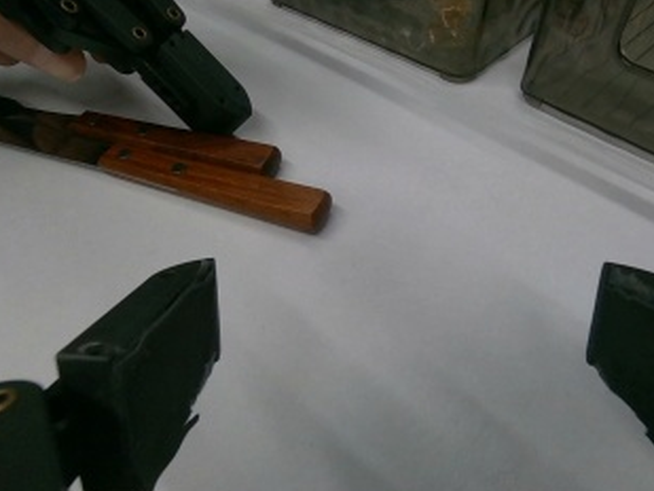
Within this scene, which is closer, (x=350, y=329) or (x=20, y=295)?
(x=350, y=329)

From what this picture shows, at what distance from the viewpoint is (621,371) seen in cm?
8.0

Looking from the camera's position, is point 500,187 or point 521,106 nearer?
point 500,187

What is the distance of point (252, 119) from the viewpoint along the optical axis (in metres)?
0.21

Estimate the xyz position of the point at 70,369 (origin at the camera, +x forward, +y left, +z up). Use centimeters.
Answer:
(6.1, 3.3, -1.6)

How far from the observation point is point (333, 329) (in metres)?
0.14

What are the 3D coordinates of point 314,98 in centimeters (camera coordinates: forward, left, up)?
(22.0, 0.6, 7.0)

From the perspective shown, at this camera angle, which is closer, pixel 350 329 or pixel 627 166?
pixel 350 329

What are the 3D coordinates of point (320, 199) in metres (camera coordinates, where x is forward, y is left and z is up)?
(0.164, 0.002, 0.016)

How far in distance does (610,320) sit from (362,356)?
72mm

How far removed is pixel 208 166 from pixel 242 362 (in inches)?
3.20

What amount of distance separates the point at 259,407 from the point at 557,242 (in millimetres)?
113

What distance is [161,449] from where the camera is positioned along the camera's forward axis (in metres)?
0.07

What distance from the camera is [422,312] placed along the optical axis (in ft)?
0.47

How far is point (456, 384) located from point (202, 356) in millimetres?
77

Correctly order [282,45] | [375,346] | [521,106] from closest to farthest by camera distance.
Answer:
[375,346] → [521,106] → [282,45]

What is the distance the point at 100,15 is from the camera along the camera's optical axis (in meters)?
0.17

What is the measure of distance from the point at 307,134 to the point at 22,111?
14.1cm

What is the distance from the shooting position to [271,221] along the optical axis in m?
0.17

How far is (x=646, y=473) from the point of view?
10.9cm

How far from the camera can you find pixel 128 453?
0.06 m

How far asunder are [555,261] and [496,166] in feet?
0.16

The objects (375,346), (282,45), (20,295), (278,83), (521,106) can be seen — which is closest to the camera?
(375,346)
